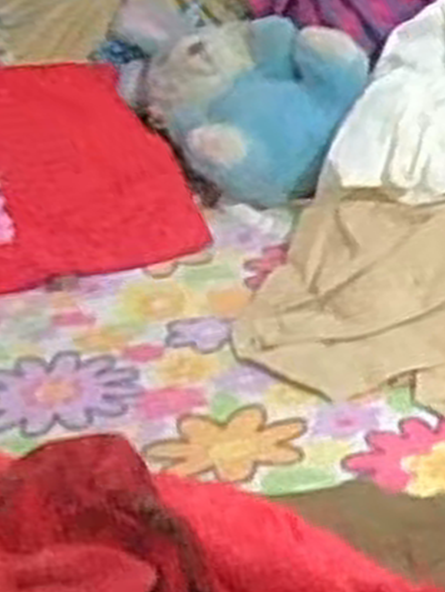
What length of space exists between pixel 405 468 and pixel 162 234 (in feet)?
1.175

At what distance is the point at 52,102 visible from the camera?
3.865ft

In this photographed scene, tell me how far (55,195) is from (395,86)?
0.336 m

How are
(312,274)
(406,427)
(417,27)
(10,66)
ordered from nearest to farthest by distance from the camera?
1. (406,427)
2. (312,274)
3. (417,27)
4. (10,66)

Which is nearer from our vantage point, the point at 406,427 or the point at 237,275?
the point at 406,427

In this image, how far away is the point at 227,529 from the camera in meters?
0.676

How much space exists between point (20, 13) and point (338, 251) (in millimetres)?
484

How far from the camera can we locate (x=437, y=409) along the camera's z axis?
0.848 meters

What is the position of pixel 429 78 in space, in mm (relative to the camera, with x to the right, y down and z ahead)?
(200, -209, 1081)

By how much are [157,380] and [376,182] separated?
0.281 metres

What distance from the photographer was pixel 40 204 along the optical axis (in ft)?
3.482

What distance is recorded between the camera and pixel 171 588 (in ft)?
1.884

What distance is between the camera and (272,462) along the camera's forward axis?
0.801 meters

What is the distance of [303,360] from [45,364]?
0.203 m

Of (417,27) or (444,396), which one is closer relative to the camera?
(444,396)

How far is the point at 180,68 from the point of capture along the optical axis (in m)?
1.156

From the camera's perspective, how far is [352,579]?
653mm

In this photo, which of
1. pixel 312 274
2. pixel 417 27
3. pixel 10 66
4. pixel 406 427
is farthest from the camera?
pixel 10 66

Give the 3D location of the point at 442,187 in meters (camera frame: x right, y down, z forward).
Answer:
(0.192, -0.095, 0.970)

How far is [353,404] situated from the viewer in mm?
854

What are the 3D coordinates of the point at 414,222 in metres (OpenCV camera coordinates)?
(0.165, -0.063, 0.959)

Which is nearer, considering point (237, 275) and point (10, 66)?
point (237, 275)
